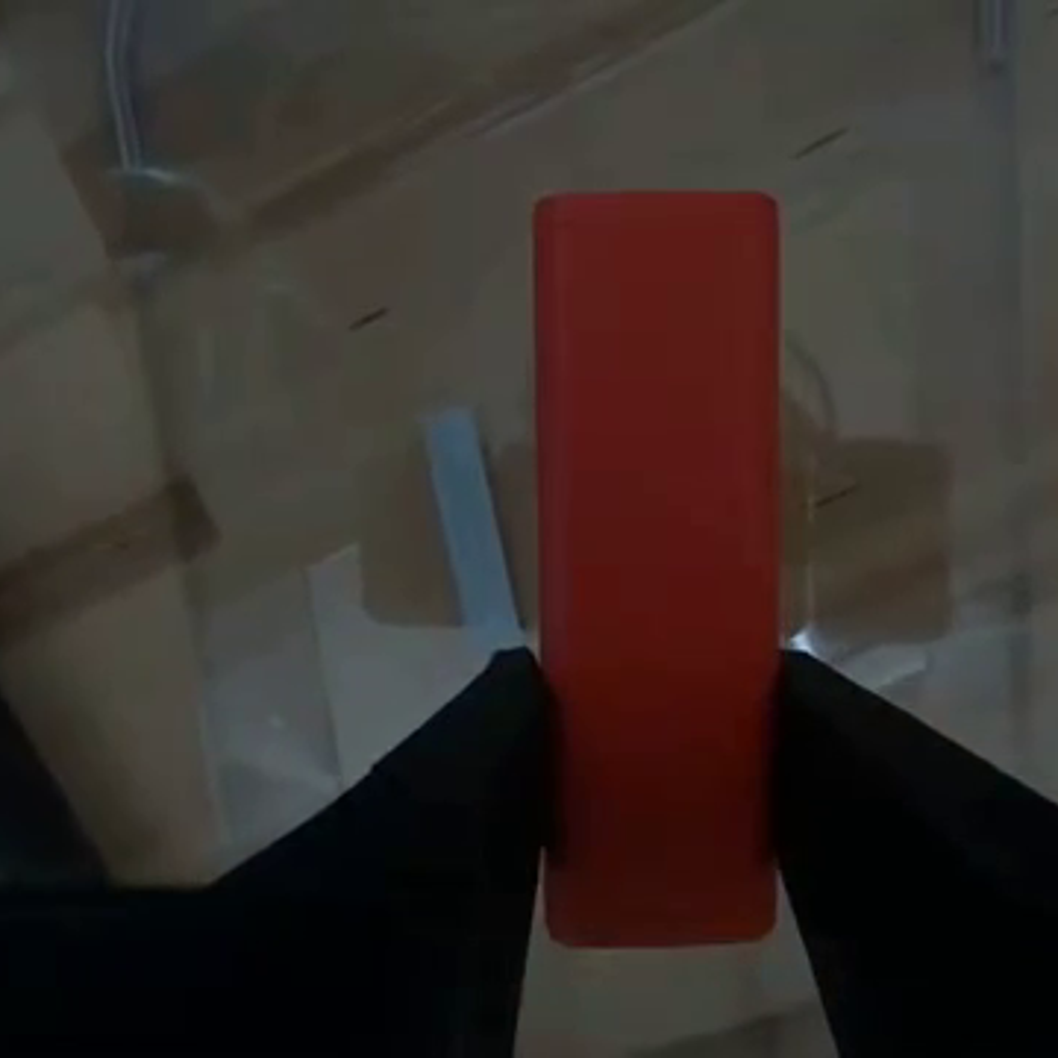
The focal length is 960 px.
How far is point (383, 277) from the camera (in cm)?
16.1
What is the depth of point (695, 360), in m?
0.093
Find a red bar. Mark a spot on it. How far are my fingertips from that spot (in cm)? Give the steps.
Where the fingertips would meet: pixel (668, 704), depth ≈ 11.0 cm
Red bar: pixel (653, 263), depth ≈ 9.3 cm
Forward = object depth - fingertip depth = 9.3 - 11.0 = -1.7 cm
Right of the fingertips ≈ -0.3 cm
Down from the fingertips ≈ -4.6 cm
Distance = √(forward² + right² + down²) = √((-1.7)² + (-0.3)² + (-4.6)²) = 4.9 cm
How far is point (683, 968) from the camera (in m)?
0.179
